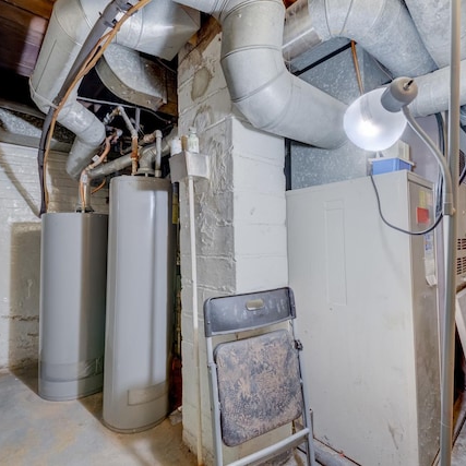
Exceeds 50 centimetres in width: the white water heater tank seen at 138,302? no
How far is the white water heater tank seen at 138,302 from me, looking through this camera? approx. 204 centimetres
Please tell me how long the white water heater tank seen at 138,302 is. approx. 145 centimetres
